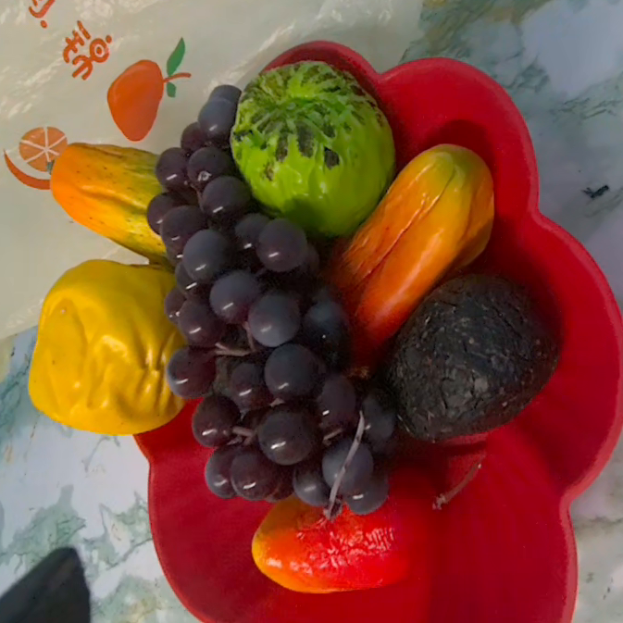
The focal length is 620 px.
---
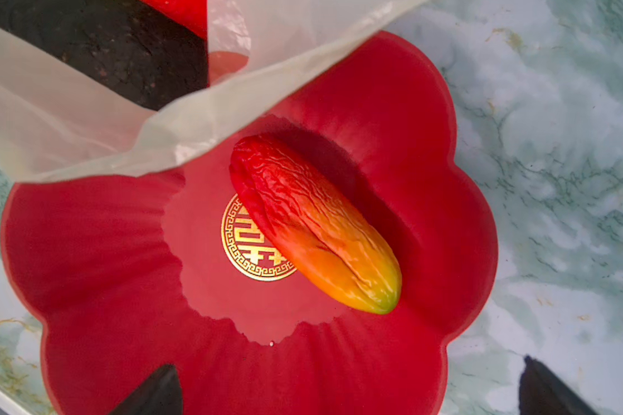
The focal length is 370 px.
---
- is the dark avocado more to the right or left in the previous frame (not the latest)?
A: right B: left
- A
